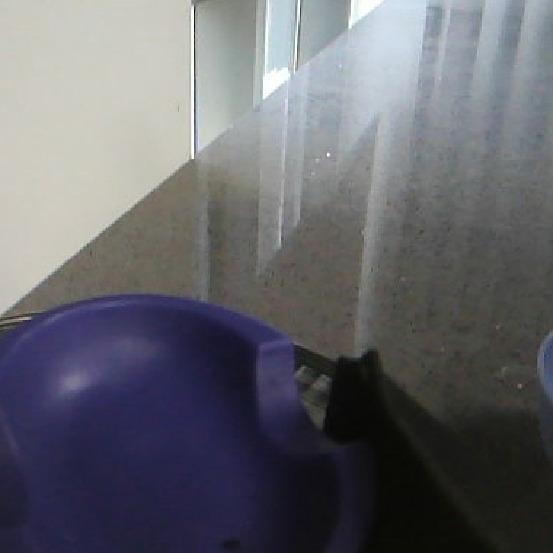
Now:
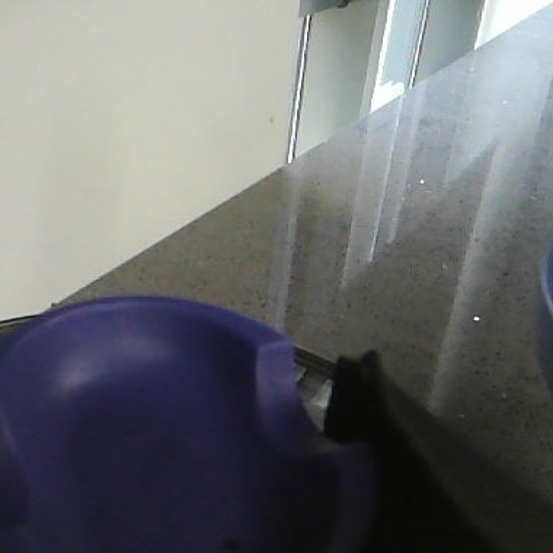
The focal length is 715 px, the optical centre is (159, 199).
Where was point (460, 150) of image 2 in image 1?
[355, 120]
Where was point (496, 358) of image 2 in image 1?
[428, 314]
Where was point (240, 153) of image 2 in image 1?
[152, 147]
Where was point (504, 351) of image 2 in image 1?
[433, 306]
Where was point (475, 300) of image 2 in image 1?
[398, 261]
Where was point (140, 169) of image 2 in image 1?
[54, 174]
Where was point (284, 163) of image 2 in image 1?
[194, 153]
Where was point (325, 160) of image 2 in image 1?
[233, 145]
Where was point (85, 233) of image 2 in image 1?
[5, 248]
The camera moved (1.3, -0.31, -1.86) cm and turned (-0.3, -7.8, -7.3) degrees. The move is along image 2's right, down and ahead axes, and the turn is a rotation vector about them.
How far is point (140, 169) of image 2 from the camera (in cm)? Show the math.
Match in image 1: (54, 174)
Lens distortion: small
With the camera's turn undone = (54, 174) rotated by (0.3, 7.8, 7.3) degrees = (156, 164)
Disparity in x = 156 - 140 = 16 px
Pixels from centre = 156 - 159 = -3 px
Depth = (focal length × move right - pixels from centre × move ahead) / disparity = (715 × 1.3 - (-3) × (-1.86)) / 16 = (929.5 - 5.58) / 16 = 923.92 / 16 = 57.7 cm
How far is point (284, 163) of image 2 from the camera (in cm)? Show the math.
Match in image 1: (194, 153)
Lens distortion: small
With the camera's turn undone = (194, 153) rotated by (0.3, 7.8, 7.3) degrees = (299, 160)
Disparity in x = 299 - 284 = 15 px
Pixels from centre = 299 - 159 = 140 px
Depth = (focal length × move right - pixels from centre × move ahead) / disparity = (715 × 1.3 - 140 × (-1.86)) / 15 = (929.5 - (-260.4)) / 15 = 1189.9 / 15 = 79.3 cm
